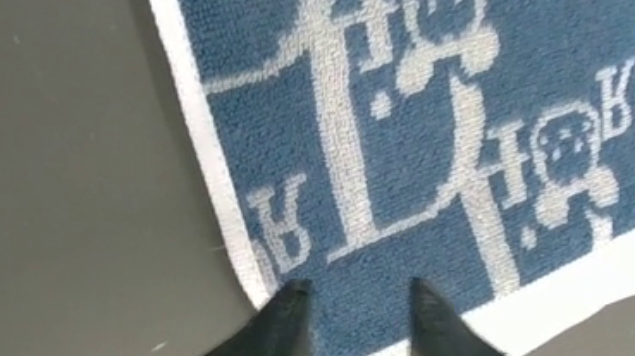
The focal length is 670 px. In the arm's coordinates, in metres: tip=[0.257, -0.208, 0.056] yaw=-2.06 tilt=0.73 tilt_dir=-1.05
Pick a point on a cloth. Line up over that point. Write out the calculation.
Cloth: pixel (522, 52)
Spot straight below the gripper: (295, 243)
Offset right in the image ≈ 0.072 m
Offset up in the image ≈ 0.050 m
Image right, in the arm's axes = (cos(yaw), sin(yaw)) = (cos(-2.06), sin(-2.06)) = (-0.470, -0.883)
Image up, in the arm's axes = (-sin(yaw), cos(yaw)) = (0.883, -0.470)
Move = offset right · image right + offset up · image up = 0.072 · (-0.470, -0.883) + 0.050 · (0.883, -0.470) = (0.010, -0.087) m
New position = tip + move = (0.257, -0.208) + (0.010, -0.087) = (0.267, -0.295) m
Distance to move = √(0.010² + (-0.087)²) = 0.088 m
Lined up to begin with (within 0.02 m)? 0.088 ≥ 0.02, so no
